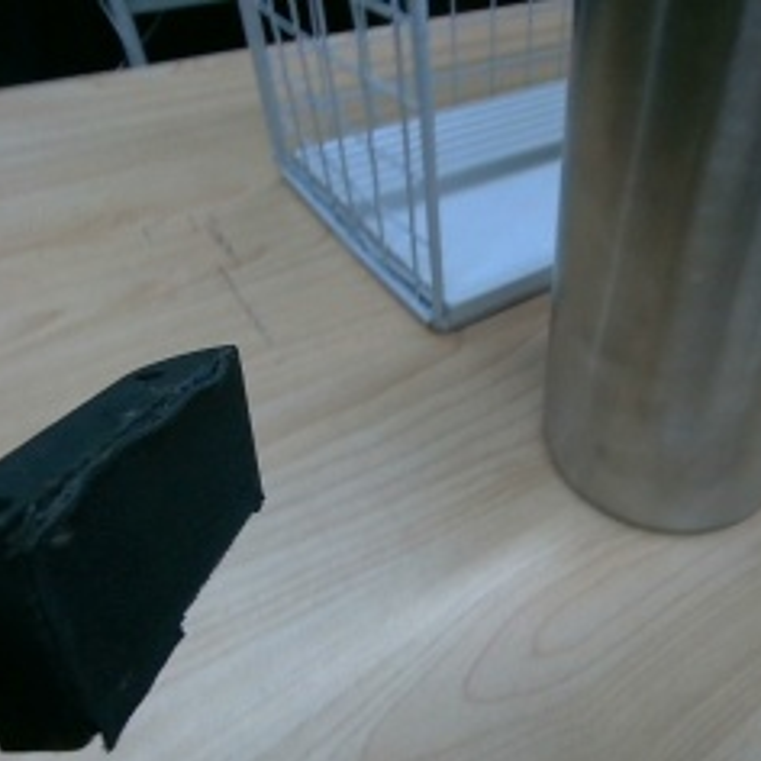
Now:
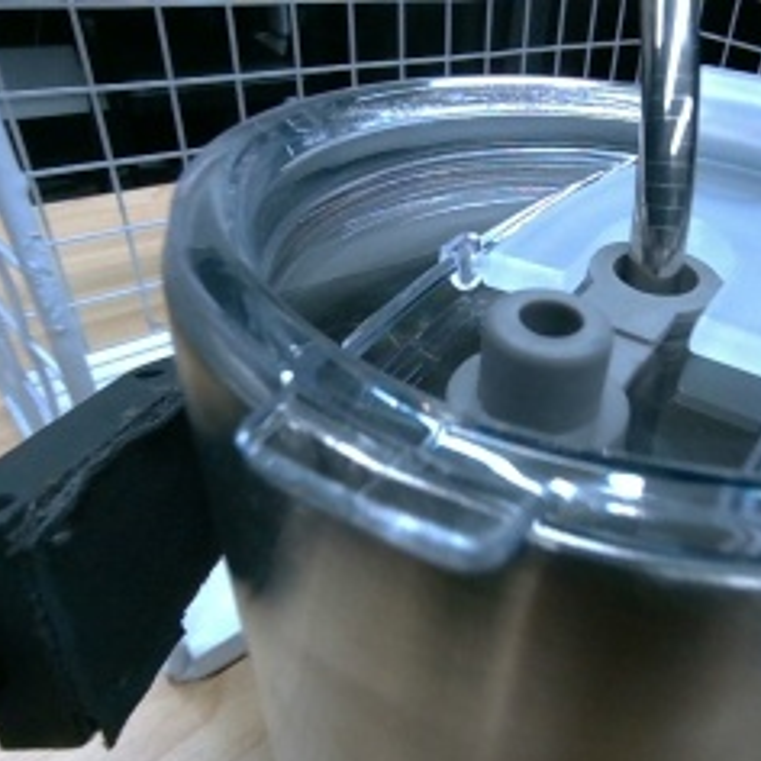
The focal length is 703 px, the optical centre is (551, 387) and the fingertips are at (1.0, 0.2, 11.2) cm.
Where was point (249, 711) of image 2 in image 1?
[480, 351]
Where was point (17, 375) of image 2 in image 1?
[296, 149]
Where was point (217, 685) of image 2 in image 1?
[459, 336]
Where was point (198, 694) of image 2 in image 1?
[447, 339]
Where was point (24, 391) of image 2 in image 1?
[301, 162]
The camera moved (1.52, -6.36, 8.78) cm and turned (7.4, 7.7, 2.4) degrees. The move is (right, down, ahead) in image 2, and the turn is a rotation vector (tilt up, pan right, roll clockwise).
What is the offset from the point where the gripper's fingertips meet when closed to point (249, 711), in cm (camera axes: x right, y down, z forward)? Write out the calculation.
Match in image 1: (480, 351)
Lens distortion: small
With the camera's turn undone = (480, 351) rotated by (-7.4, -7.7, -2.4) degrees = (383, 447)
Parallax in y = 447 − 711 = -264 px
Pixels from centre = 447 − 387 = 60 px
Depth = (focal length × move down − pixels from centre × move ahead) ÷ parallax = (703 × (-6.36) − 60 × 8.78) ÷ (-264) = (-4471.08 − 526.8) ÷ (-264) = -4997.88 ÷ (-264) = 18.9 cm
Right of the camera = (x − centre x) × depth ÷ focal length = (249 − 551) × 18.9 ÷ 703 = -8.1 cm
Down from the camera = (y − centre y) × depth ÷ focal length = (711 − 387) × 18.9 ÷ 703 = 8.7 cm
From the fingertips = (right, down, depth) − fingertips = (-8.1, 8.7, 18.9) − (1.0, 0.2, 11.2) = (-9.1, 8.5, 7.7) cm
If I closed now, would that point be between the fingertips? no
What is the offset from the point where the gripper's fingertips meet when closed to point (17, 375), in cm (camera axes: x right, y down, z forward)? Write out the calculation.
Match in image 1: (296, 149)
Lens distortion: small
With the camera's turn undone = (296, 149) rotated by (-7.4, -7.7, -2.4) degrees = (186, 248)
Parallax in x = 186 − 17 = 169 px
Pixels from centre = 186 − 551 = -365 px
Depth = (focal length × move right − pixels from centre × move ahead) ÷ parallax = (703 × 1.52 − (-365) × 8.78) ÷ 169 = (1068.56 − (-3204.7)) ÷ 169 = 4273.26 ÷ 169 = 25.3 cm
Right of the camera ≈ -19.5 cm
Down from the camera ≈ -0.4 cm
From the fingertips = (right, down, depth) − fingertips = (-19.5, -0.4, 25.3) − (1.0, 0.2, 11.2) = (-20.5, -0.6, 14.1) cm
If I closed now, would that point be between the fingertips? no
